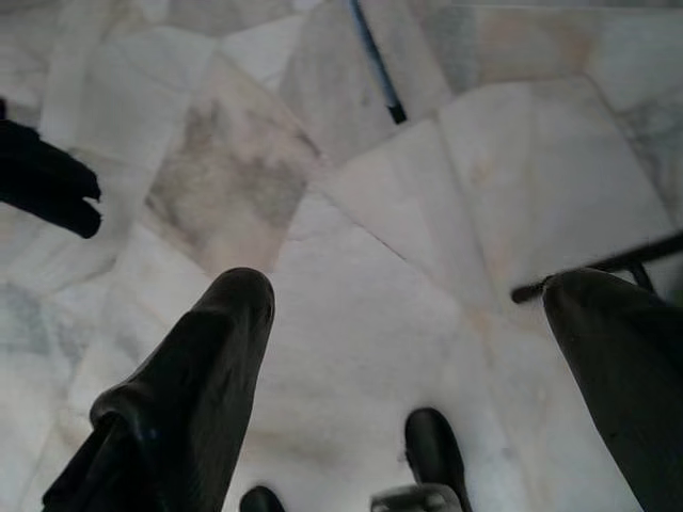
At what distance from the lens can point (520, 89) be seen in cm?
72.6

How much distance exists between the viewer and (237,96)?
2.753 feet

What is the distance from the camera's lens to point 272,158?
0.79 m

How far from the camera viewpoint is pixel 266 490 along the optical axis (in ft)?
2.14

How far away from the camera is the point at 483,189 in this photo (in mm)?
676

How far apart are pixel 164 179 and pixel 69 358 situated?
0.39 metres

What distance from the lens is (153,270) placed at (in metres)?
0.81

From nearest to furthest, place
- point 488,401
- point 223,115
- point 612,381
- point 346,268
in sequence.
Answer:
point 612,381 → point 488,401 → point 346,268 → point 223,115

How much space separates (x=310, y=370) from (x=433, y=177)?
14.51 inches

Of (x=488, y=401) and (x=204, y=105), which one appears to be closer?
(x=488, y=401)

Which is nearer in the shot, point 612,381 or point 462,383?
point 612,381

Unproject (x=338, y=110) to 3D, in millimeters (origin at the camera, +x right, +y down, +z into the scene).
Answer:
(-7, -254, 771)

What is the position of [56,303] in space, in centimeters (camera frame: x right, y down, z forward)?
(-57.2, 10.4, 85.2)

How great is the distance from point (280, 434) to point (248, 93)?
623mm

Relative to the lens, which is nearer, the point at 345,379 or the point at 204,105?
the point at 345,379

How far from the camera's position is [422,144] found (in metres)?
0.72

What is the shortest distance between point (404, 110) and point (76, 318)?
28.91 inches

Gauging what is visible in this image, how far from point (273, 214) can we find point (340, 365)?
0.935 feet

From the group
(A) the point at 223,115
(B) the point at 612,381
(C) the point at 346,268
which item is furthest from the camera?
(A) the point at 223,115

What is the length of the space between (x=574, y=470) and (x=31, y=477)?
910 millimetres

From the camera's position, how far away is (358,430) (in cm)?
64.0

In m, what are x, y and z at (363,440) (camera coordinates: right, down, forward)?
(0.031, 0.280, 0.635)

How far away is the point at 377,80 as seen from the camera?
0.76m
